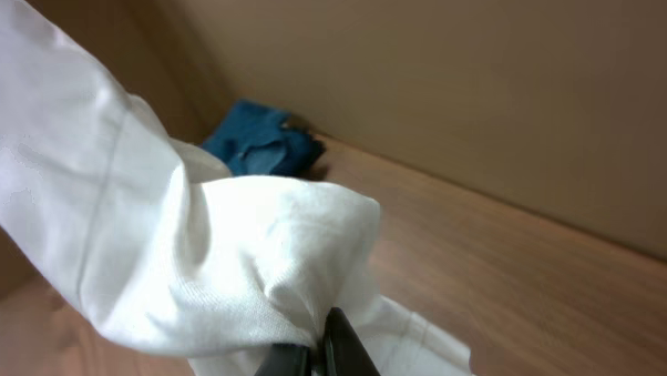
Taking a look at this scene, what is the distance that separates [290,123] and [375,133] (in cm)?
30.5

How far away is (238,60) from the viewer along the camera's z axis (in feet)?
2.667

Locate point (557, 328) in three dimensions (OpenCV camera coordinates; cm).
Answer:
(24.1, 15.1, 38.8)

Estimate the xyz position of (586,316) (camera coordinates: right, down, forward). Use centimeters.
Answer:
(27.1, 13.7, 38.7)

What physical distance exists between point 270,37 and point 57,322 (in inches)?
27.00

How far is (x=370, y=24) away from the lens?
17.49 inches

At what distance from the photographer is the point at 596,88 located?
0.313 m

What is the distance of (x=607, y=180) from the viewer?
373 millimetres

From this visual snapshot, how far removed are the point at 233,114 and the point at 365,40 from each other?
1.295ft

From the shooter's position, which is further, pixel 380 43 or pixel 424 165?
pixel 424 165

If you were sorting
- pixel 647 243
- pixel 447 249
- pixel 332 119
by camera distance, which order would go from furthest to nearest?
pixel 332 119 > pixel 447 249 > pixel 647 243

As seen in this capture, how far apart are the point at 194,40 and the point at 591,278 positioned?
3.083ft

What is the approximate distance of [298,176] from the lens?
2.368 ft

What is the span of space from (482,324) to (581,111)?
0.818 feet

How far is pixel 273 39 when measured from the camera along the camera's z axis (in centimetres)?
63.3

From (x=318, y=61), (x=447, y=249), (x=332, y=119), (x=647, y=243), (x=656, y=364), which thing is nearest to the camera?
(x=656, y=364)

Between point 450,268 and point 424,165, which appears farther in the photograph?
point 424,165

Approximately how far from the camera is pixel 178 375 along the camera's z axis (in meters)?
0.508

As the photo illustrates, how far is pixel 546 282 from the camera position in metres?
0.425

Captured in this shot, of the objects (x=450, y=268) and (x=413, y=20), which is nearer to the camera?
(x=413, y=20)

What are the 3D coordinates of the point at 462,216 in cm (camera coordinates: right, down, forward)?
(18.7, 4.2, 52.5)

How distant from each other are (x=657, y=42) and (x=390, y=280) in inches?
14.28

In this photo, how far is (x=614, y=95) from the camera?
1.009 feet
